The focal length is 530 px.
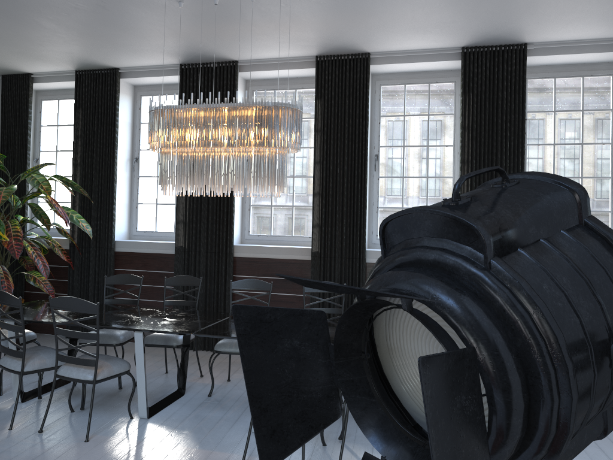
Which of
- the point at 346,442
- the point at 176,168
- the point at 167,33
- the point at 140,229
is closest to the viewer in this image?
the point at 346,442

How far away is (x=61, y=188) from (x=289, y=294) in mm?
3566

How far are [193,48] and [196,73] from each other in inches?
21.0

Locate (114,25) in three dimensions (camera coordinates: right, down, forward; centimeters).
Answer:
(-181, -173, 501)

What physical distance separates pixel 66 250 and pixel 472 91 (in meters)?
5.15

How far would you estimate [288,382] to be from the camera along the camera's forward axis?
646 millimetres

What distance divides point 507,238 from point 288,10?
4.35 m

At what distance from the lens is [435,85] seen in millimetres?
5873

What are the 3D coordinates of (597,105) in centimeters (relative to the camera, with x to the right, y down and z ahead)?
(299, -106, 544)

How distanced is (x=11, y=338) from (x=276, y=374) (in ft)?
12.6

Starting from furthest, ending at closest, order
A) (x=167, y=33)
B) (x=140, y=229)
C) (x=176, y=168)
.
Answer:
(x=140, y=229) > (x=167, y=33) > (x=176, y=168)

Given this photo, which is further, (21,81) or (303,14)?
(21,81)

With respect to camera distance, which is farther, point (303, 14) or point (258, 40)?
point (258, 40)

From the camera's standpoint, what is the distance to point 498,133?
17.3 ft

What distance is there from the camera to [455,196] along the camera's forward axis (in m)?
0.64

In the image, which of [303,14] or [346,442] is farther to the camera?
[303,14]

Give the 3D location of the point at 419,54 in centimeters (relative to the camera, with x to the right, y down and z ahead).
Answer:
(119, -162, 558)

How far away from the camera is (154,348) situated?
6.09 meters

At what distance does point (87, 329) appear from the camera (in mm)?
6439

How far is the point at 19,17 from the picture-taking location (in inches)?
192

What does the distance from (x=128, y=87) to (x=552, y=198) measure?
22.2 ft

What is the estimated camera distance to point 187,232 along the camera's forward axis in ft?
20.1

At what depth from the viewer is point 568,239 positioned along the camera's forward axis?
2.08 feet
